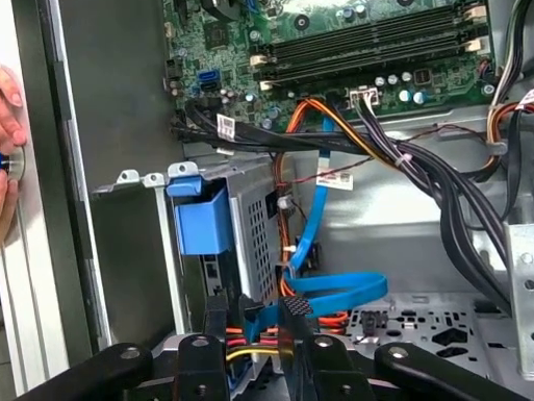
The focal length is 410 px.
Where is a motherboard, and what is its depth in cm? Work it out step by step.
Position in the image: (335, 2)
Endpoints: (163, 16), (487, 16)
Span in pixels = 487 - 163 = 324 px
Real span ≈ 25.0 cm
Depth = focal length * real span / span in pixels = 410 * 25.0 / 324 = 31.6 cm
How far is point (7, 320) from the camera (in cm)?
50.8
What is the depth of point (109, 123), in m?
0.267
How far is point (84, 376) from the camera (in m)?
0.097
